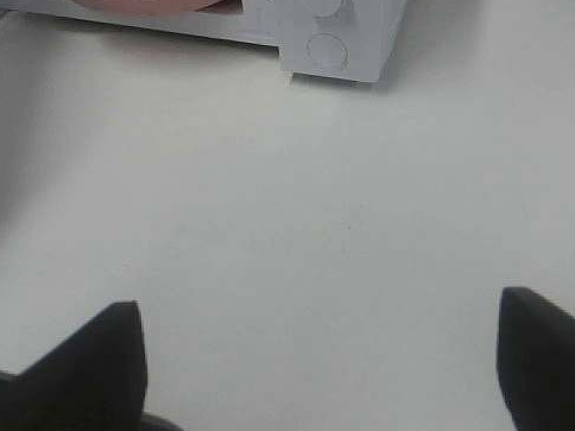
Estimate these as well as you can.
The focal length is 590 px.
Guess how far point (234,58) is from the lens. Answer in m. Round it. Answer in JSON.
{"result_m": 0.59}
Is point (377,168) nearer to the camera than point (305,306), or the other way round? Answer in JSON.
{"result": "point (305,306)"}
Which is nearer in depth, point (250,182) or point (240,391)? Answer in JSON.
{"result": "point (240,391)"}
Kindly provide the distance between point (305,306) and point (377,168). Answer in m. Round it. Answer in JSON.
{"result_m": 0.14}
